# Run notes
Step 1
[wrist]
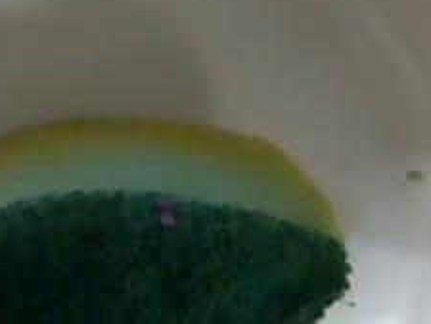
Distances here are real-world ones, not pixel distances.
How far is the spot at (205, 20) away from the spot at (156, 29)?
0.8 cm
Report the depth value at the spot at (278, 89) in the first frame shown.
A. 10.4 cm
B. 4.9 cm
A
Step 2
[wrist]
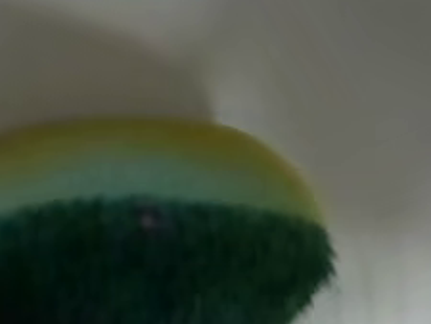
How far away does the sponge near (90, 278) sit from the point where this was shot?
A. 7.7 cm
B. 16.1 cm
A
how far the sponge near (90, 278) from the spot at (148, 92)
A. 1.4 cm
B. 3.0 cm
B
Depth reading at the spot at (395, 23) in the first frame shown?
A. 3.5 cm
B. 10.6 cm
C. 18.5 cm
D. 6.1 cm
B
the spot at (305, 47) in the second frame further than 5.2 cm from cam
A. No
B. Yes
B
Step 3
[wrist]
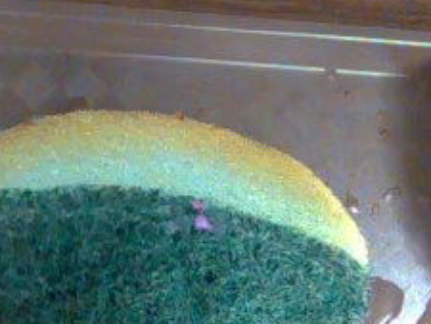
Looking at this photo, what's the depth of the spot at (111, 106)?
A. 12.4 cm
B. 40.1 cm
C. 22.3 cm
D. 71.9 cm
C
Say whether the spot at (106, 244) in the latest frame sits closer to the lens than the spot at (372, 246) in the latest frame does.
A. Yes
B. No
A
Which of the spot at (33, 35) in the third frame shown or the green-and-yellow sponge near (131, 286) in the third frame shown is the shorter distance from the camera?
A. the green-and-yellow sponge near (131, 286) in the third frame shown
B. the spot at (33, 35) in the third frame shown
A
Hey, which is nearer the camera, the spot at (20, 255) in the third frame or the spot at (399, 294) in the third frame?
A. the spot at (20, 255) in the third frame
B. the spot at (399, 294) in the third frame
A
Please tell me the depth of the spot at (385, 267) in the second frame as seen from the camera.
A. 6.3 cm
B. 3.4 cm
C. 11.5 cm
C
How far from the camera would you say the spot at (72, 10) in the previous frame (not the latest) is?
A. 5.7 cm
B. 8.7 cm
B
